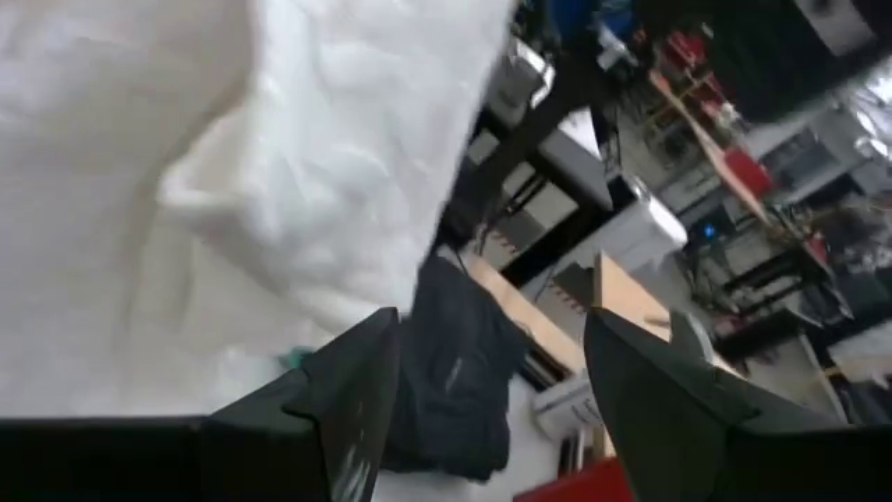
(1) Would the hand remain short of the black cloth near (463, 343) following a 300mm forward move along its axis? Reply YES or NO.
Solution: YES.
